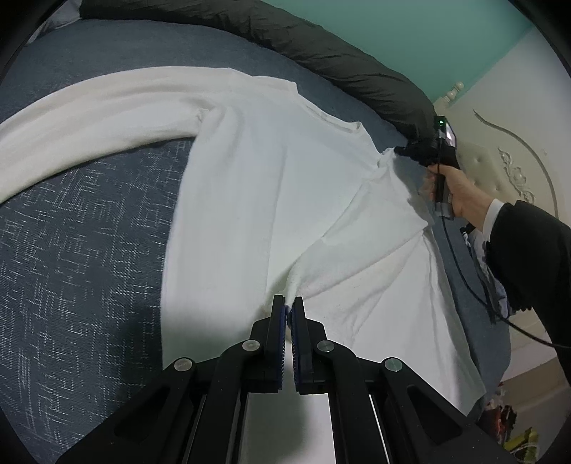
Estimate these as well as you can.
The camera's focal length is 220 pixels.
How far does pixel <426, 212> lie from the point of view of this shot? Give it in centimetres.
40.8 cm

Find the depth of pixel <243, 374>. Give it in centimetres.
6.3 cm

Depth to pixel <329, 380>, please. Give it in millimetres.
63 mm

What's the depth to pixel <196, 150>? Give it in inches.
6.3 in

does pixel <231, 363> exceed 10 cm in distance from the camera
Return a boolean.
false

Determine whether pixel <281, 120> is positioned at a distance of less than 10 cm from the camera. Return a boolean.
false

